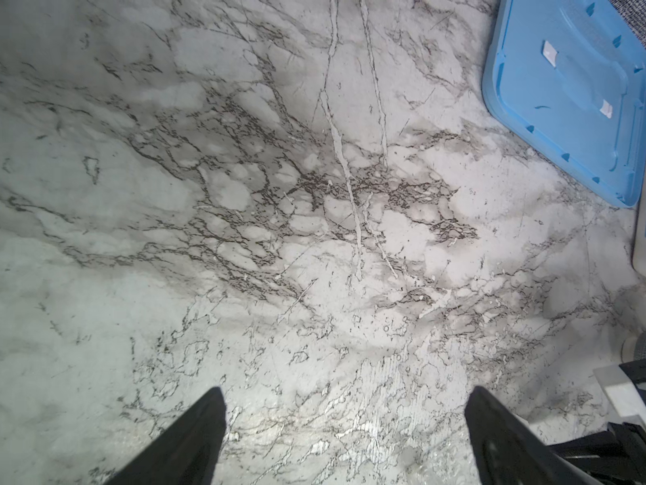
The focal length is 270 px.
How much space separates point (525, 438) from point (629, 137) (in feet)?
1.876

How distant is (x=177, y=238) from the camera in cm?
19.9

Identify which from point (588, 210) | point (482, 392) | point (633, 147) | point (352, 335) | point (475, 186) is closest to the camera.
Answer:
point (482, 392)

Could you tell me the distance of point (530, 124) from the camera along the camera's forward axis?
31.3cm

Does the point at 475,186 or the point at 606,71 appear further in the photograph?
the point at 606,71

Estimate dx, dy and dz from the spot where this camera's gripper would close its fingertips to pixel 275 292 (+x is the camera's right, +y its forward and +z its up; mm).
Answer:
(-44, 126, 15)

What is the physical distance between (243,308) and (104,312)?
0.084 metres

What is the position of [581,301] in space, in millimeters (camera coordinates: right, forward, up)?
(363, 349, -77)

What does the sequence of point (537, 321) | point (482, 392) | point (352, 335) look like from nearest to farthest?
point (482, 392) < point (352, 335) < point (537, 321)

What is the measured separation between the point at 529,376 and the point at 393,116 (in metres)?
0.330

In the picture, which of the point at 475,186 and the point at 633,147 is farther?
the point at 633,147

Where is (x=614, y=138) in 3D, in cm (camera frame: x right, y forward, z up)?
(44.0, 37.7, 14.8)

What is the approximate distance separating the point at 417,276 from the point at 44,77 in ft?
0.988

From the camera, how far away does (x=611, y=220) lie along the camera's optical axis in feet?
1.245

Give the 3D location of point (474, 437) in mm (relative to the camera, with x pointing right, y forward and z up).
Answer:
(49, 83, -59)

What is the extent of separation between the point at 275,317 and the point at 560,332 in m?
0.373

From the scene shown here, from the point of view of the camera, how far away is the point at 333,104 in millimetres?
240

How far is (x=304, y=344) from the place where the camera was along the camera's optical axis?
0.736 ft

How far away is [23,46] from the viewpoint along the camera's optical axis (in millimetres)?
178

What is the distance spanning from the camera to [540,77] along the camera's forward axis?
323mm

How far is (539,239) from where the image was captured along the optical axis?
1.061ft

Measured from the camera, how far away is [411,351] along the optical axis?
0.258m

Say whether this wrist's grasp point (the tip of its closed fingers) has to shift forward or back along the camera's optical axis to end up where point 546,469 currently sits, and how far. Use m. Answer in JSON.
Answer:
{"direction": "back", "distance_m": 0.036}

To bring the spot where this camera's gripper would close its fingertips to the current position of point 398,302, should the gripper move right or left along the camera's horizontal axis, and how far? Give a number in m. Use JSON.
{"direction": "right", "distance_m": 0.067}

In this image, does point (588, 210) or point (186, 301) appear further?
point (588, 210)

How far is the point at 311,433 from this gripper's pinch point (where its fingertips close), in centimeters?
16.3

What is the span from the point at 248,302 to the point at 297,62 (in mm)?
187
